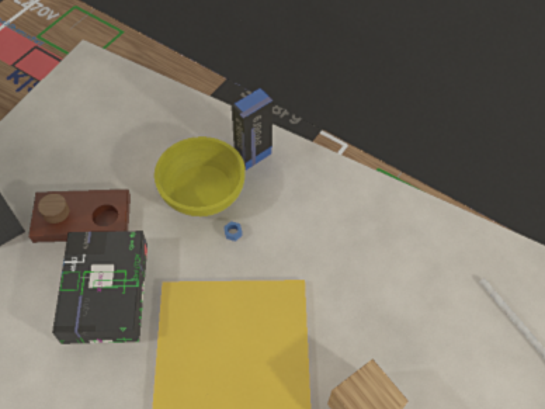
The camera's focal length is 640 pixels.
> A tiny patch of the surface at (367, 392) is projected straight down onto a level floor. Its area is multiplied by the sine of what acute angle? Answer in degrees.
90
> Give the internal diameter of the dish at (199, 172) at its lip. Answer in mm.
63
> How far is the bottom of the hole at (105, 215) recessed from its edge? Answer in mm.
9
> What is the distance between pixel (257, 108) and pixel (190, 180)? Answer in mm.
86
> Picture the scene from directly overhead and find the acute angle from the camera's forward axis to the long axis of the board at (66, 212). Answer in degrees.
86
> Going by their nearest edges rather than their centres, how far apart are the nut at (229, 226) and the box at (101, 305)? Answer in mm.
59
